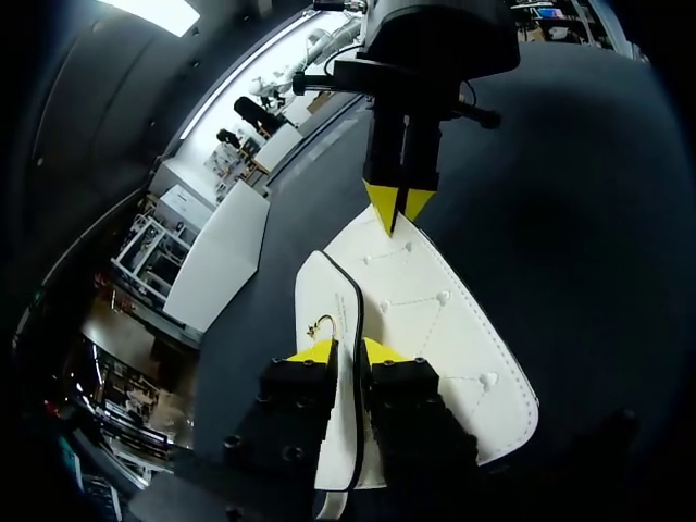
straight-line distance the spot at (x=202, y=261) to the spot at (x=188, y=193) (m) = 5.35
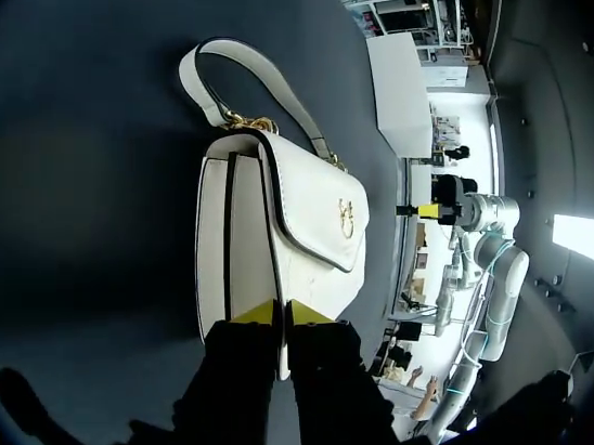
straight-line distance the spot at (x=356, y=102) to the spot at (x=182, y=105) (m) = 0.38
